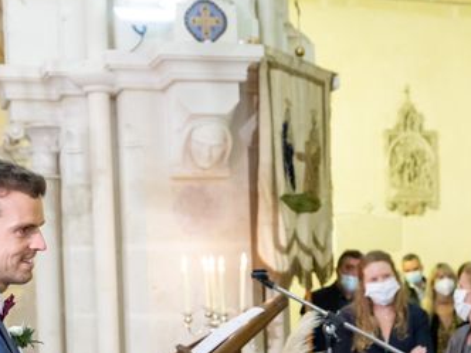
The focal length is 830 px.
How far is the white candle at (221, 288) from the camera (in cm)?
432.4
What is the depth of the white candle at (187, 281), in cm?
439.8
